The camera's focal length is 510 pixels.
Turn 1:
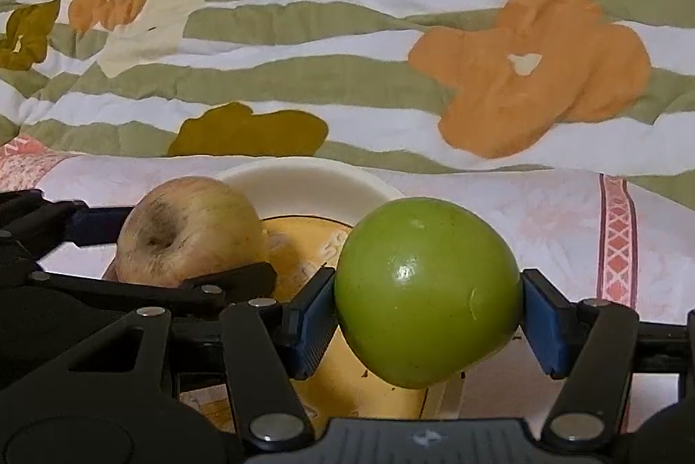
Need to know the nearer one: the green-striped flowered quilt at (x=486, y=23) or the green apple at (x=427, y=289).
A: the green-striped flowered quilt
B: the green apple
B: the green apple
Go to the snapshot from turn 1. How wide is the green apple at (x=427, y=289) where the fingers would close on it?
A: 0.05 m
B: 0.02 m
A: 0.05 m
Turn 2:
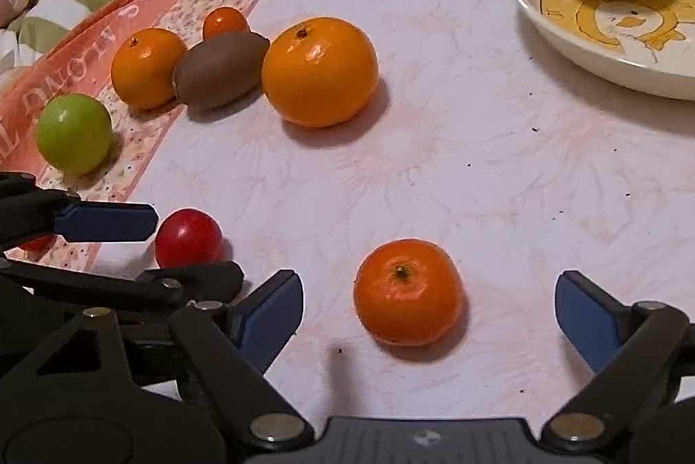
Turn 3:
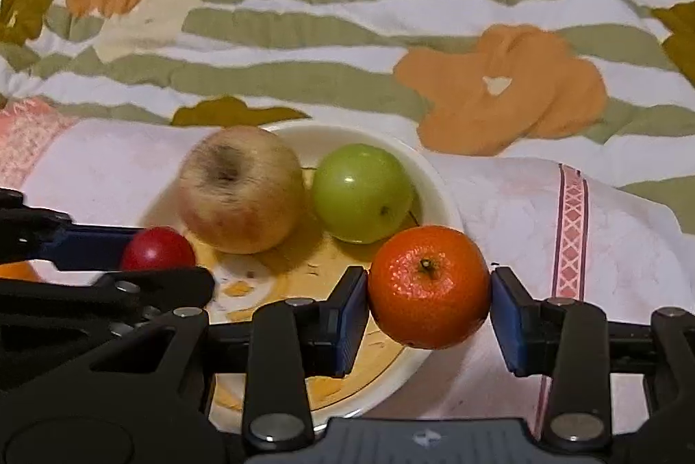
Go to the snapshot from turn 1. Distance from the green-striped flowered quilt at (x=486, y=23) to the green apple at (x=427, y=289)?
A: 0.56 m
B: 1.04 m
A: 0.56 m
